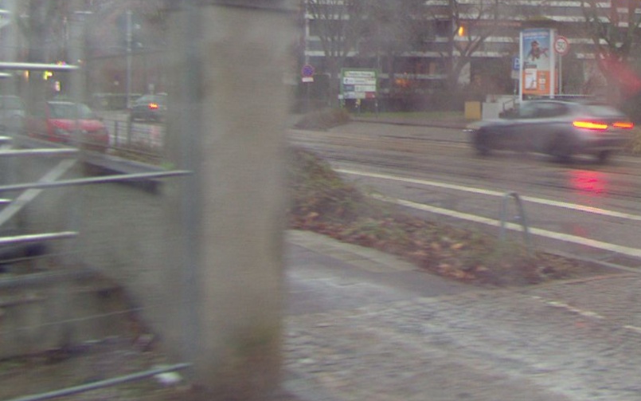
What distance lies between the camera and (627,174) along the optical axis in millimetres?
14830

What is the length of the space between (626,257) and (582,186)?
5.01m

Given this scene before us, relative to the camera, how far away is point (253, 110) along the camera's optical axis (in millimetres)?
50372

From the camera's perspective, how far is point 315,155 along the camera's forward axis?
12213mm

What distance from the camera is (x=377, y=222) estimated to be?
9494 mm

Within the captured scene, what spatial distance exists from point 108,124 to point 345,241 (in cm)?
356

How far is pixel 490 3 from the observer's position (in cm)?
5207

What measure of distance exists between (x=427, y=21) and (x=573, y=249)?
43.2m

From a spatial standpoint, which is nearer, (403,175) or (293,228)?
(293,228)

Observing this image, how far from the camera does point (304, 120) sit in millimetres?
38435

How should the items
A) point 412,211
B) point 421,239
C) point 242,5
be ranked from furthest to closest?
1. point 242,5
2. point 412,211
3. point 421,239

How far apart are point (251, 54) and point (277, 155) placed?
48.6m

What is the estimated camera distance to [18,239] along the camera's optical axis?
6.50 m

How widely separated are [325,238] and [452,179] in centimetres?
596

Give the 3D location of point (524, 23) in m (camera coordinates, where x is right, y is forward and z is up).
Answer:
(7.56, 28.12, 6.26)

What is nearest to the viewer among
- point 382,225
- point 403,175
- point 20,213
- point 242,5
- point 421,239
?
point 20,213

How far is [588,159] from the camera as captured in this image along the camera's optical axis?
17.9 meters

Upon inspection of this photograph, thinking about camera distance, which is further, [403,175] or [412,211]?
[403,175]

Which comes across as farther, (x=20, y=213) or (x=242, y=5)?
(x=242, y=5)

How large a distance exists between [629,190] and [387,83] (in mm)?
45670

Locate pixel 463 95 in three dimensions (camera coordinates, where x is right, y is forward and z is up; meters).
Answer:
(9.79, 52.31, 6.80)

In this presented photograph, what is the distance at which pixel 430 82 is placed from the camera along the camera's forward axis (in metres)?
58.3

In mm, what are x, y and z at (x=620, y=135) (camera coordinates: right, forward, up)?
(7034, 17778, 1429)
